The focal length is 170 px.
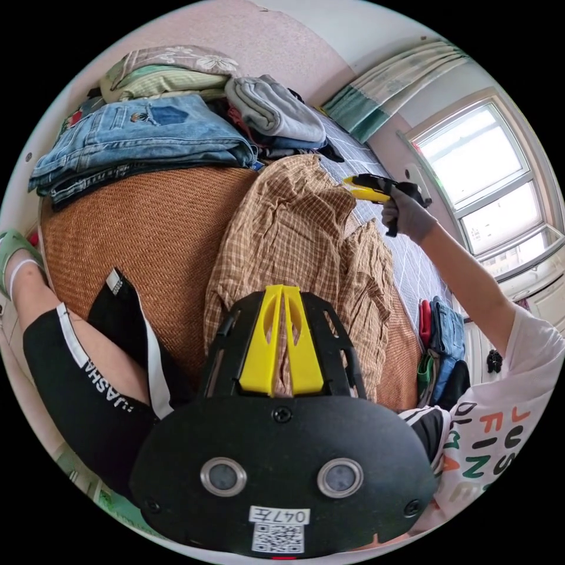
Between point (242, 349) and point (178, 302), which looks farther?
point (178, 302)

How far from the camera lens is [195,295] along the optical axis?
0.625ft

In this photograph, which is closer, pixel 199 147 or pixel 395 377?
pixel 199 147

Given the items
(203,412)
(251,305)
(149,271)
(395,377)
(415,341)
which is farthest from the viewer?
(415,341)

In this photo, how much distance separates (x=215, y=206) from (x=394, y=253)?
732 millimetres

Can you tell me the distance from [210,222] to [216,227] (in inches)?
0.49

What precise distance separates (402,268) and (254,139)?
77.0cm

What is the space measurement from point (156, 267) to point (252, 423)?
205mm

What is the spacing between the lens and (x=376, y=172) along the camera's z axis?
100.5 cm

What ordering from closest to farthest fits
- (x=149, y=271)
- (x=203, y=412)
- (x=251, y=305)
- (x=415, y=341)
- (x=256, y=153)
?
(x=203, y=412), (x=251, y=305), (x=149, y=271), (x=256, y=153), (x=415, y=341)

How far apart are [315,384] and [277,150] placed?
482mm

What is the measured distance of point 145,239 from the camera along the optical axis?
0.166 metres

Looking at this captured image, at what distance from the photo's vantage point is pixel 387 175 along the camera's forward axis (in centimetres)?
127.9

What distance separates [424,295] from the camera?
79.5 centimetres

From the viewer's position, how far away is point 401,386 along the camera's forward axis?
16.65 inches

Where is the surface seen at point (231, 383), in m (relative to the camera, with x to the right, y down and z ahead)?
(-0.022, 0.040, 0.060)

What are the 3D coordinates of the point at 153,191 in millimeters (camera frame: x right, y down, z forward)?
(-197, -143, 177)

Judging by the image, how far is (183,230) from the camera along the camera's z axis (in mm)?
198

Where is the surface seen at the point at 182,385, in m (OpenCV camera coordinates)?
(-0.113, 0.110, 0.145)

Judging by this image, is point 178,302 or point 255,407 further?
point 178,302

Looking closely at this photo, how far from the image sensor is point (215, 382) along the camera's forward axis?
0.061 m

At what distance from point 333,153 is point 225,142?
1.771ft

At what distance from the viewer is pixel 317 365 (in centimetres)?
6.8
